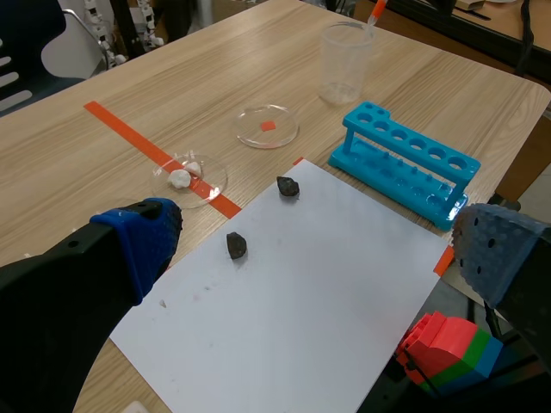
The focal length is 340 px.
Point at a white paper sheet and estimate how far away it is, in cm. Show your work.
Pixel: (294, 284)
Edges: (191, 252), (380, 371)
Span in pixels = √((380 − 191)² + (371 − 252)²) = 223 px
Real span ≈ 21.1 cm
Depth = focal length × real span ÷ span in pixels = 340 × 21.1 ÷ 223 = 32.2 cm
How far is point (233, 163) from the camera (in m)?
0.439
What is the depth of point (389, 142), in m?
0.358
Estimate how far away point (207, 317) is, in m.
0.311
